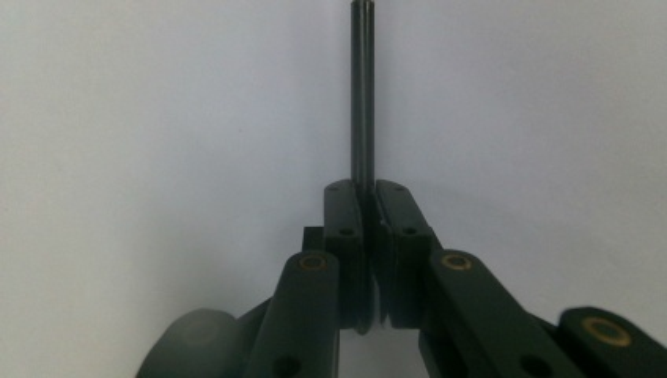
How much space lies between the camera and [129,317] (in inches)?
4.72

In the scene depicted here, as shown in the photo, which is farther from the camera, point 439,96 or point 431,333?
point 439,96

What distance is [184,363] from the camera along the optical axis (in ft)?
0.165

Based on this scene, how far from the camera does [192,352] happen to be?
0.049 metres

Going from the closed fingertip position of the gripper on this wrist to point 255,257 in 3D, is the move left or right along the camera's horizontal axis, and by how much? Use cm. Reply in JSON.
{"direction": "left", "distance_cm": 3.5}

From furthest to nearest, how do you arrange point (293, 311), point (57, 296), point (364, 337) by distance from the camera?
point (57, 296), point (364, 337), point (293, 311)

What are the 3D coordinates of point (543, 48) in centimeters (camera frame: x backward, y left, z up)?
(-11.1, -6.9, 4.6)

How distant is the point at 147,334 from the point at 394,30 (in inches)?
5.38

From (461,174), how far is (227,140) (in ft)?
0.266

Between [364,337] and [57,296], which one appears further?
[57,296]

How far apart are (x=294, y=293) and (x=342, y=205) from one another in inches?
1.30

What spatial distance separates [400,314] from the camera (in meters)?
0.076

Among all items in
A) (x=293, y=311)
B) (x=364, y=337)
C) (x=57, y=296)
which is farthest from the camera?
(x=57, y=296)

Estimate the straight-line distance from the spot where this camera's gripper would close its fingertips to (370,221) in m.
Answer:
0.020

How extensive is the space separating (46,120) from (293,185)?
105mm

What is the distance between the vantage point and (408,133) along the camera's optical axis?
11.4 centimetres

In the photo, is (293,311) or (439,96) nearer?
(293,311)

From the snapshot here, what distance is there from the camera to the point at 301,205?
4.55 inches

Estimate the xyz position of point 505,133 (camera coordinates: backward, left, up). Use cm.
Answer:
(-10.9, -5.6, 1.8)

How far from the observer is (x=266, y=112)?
0.399 feet

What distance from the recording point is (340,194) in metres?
0.091

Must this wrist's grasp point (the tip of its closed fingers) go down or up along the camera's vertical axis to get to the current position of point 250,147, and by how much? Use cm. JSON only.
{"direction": "up", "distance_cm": 2.1}

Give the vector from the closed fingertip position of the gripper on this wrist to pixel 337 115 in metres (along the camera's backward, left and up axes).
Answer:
(-0.005, 0.007, 0.031)

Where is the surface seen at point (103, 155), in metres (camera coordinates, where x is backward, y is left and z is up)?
(-0.129, 0.087, 0.013)

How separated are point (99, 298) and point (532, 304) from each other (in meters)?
0.146

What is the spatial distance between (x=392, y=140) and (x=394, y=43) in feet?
0.115

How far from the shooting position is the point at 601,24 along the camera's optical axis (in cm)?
11.0
